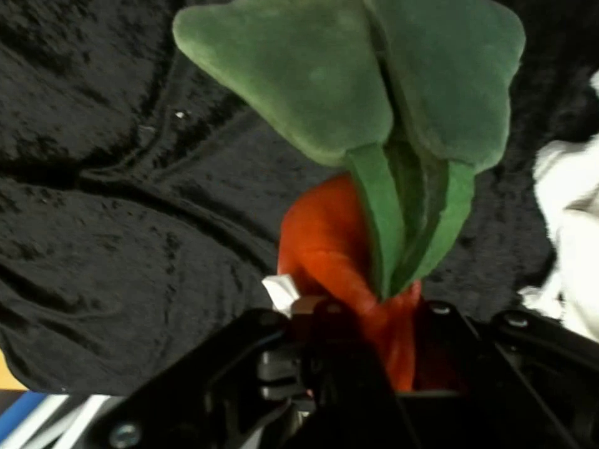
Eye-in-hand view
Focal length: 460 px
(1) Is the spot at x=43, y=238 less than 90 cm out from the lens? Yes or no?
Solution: yes
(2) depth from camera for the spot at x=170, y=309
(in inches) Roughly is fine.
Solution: about 18 in
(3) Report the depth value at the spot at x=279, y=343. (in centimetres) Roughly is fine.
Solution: about 11 cm
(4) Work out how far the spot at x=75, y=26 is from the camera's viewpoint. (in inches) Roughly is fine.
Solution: about 12 in
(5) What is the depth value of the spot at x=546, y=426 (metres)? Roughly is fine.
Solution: about 0.08 m
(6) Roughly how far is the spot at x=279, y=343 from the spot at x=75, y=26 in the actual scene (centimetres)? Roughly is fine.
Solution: about 30 cm
